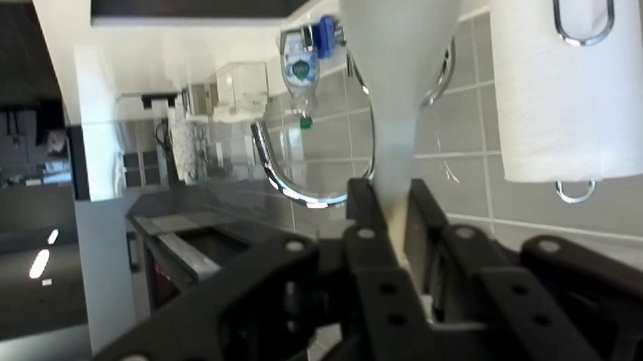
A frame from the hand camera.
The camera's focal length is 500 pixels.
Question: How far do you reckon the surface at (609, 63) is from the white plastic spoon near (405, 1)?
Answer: 34.9 cm.

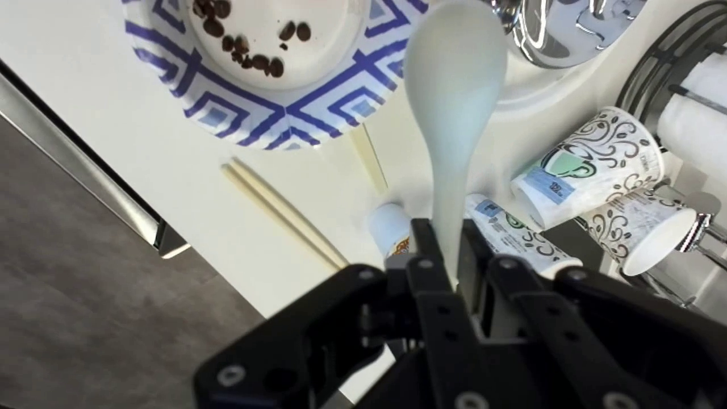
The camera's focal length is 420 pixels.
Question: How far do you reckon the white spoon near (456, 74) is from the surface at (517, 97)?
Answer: 22.3 cm.

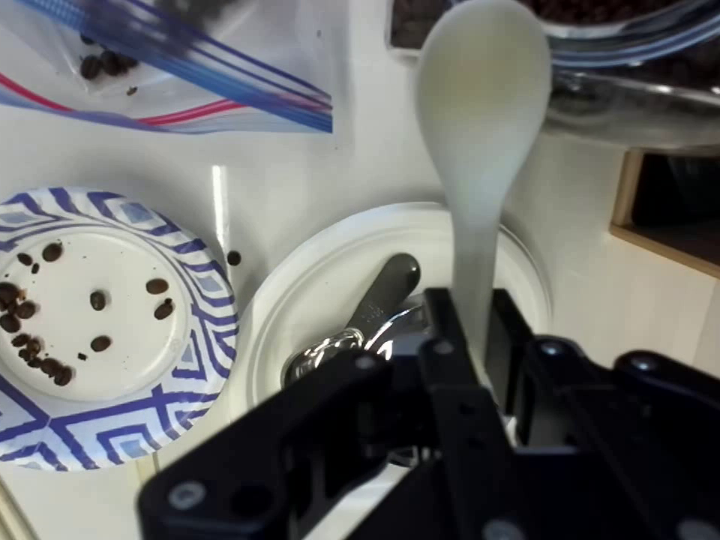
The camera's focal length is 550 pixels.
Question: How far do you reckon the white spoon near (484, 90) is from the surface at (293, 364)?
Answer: 21.8 cm.

